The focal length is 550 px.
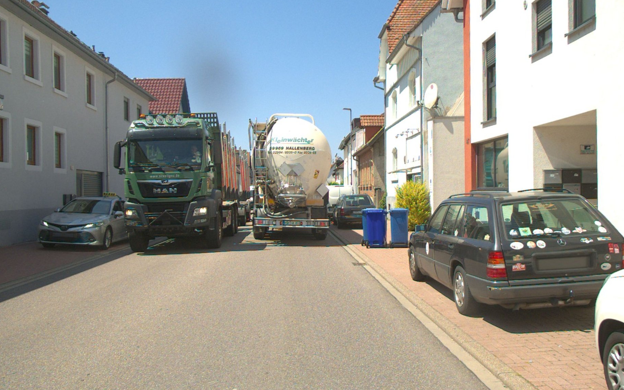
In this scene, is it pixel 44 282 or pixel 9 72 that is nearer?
pixel 44 282

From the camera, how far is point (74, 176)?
21098 mm

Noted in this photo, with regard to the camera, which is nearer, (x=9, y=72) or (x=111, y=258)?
(x=111, y=258)

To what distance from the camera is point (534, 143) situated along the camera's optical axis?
39.8 ft

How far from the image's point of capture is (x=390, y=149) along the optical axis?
30.1 meters

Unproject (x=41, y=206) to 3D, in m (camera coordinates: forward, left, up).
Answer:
(18.14, 8.90, -0.35)

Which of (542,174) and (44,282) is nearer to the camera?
(44,282)

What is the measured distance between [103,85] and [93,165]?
3.75m

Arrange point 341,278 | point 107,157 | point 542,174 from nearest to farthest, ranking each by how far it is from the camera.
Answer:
point 341,278 < point 542,174 < point 107,157

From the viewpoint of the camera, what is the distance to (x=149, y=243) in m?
16.2

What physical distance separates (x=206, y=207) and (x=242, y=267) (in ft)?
14.1

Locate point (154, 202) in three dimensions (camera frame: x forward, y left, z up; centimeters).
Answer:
(1505, 430, -19)

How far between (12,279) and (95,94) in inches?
574

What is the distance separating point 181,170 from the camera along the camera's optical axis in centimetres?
1504

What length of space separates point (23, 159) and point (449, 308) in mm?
14624

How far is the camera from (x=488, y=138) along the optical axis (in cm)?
1541

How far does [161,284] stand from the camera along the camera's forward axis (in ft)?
31.2

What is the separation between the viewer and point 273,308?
24.1 ft

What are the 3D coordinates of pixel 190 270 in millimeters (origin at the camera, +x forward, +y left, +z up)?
(11240, 2474, -1464)

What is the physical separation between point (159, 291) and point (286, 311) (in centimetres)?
253

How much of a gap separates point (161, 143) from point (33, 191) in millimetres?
4527

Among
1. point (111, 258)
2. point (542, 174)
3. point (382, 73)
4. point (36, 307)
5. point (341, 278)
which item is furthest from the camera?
point (382, 73)

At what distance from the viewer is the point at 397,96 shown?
1080 inches
